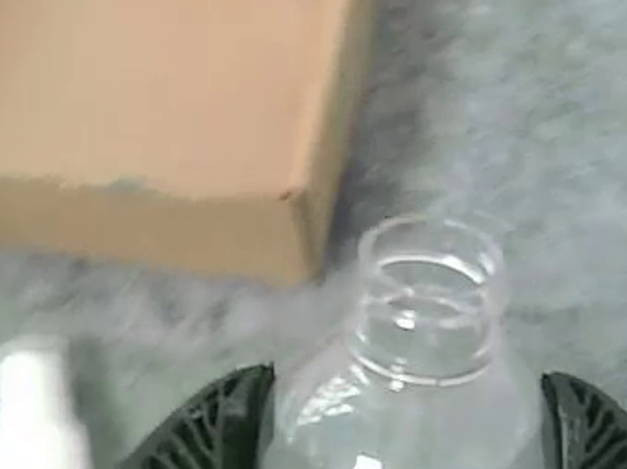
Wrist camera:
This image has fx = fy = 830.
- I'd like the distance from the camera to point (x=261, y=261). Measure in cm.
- 28.1 cm.
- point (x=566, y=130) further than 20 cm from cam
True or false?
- True.
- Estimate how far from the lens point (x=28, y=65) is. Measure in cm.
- 36.1 cm.
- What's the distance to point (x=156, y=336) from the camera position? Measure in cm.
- 29.0 cm.
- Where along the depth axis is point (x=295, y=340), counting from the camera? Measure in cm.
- 28.4 cm.
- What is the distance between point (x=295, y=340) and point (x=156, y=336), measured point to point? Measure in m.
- 0.046 m.
